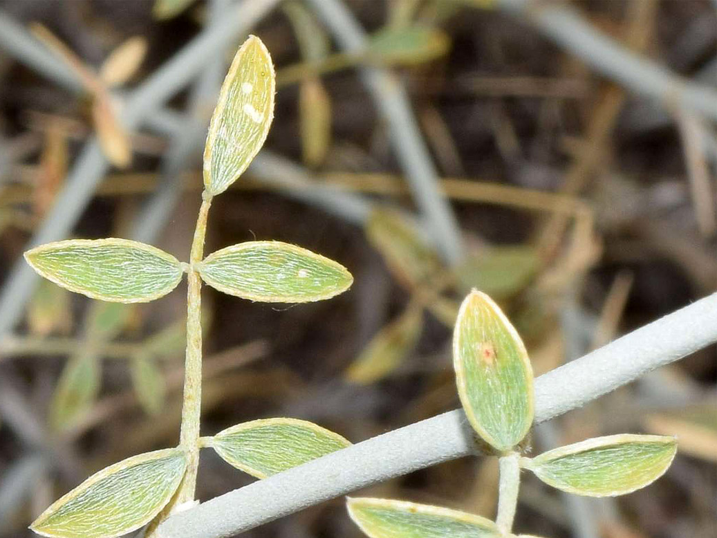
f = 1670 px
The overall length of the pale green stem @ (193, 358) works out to 20 mm.
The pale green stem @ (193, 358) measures 1 mm across.
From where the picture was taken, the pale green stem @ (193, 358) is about 104 mm away.
